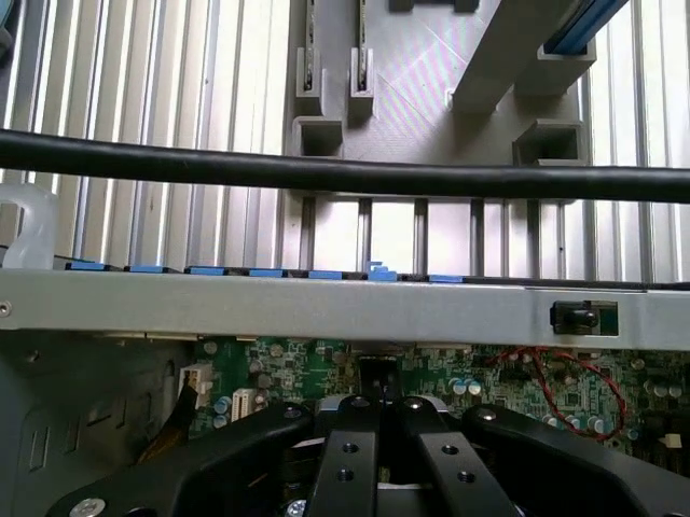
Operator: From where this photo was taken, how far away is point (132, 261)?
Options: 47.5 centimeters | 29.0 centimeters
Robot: 29.0 centimeters
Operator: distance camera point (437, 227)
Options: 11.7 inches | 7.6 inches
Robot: 11.7 inches
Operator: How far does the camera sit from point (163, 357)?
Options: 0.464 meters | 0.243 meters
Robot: 0.243 meters
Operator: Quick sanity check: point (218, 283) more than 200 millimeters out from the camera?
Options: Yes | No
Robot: No
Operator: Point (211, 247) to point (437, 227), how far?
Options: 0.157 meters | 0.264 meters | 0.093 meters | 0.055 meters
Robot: 0.157 meters
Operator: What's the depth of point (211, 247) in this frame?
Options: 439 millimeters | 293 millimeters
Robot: 293 millimeters
